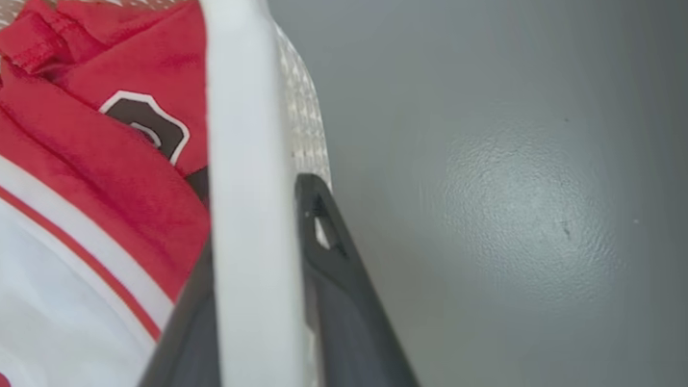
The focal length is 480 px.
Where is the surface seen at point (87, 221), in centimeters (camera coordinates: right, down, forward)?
(-8.0, 1.0, 13.8)

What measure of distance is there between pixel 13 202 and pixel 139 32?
2.79 inches

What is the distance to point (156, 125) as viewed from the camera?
0.504 feet

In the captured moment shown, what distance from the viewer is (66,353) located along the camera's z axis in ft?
0.483

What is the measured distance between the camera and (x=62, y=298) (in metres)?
0.141

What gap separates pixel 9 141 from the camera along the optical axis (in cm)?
14.3

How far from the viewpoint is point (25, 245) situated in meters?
0.141

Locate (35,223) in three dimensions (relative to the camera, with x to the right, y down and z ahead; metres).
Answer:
(-0.098, 0.011, 0.138)

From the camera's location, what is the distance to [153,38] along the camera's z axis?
148 millimetres

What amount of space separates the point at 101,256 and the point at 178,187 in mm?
32

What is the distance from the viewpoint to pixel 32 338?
0.149 meters

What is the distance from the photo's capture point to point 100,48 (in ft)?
0.503

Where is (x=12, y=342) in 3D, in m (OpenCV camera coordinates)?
(-0.115, 0.053, 0.151)

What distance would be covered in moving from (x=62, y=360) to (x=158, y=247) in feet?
0.174

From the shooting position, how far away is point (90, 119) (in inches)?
5.79

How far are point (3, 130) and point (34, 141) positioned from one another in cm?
1.2
